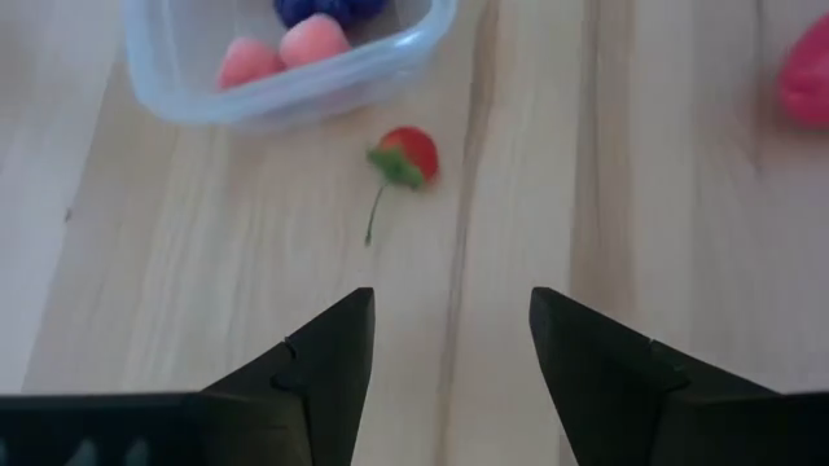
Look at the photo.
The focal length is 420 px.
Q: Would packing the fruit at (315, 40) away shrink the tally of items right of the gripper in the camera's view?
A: No
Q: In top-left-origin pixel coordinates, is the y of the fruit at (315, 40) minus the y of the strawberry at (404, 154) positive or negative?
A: Negative
